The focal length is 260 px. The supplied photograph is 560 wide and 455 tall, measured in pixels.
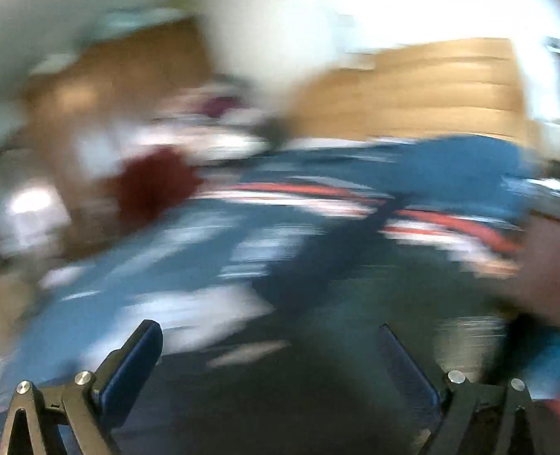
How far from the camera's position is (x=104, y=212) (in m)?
1.911

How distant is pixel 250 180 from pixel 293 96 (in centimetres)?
69.1

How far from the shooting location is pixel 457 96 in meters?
0.757

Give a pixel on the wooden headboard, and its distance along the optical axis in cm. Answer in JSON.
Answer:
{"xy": [438, 86], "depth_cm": 80.8}

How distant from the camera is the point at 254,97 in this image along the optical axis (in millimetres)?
1686

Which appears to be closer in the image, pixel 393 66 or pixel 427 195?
pixel 427 195

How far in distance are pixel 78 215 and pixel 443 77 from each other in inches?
106.27

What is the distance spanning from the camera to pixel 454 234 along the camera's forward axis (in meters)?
0.532

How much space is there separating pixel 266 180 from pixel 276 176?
61mm

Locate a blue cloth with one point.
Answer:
[198, 239]

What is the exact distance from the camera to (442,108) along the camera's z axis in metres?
0.843

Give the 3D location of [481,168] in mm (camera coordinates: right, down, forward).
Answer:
(584, -189, 562)

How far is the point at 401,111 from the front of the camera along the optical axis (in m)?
1.016

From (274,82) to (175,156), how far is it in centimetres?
86.6

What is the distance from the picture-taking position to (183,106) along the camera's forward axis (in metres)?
1.754

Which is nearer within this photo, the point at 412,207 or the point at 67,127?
the point at 412,207

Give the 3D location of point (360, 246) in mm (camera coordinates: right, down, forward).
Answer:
(207, 47, 639)

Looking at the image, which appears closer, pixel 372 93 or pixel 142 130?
pixel 372 93

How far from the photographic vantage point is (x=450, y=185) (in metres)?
0.634
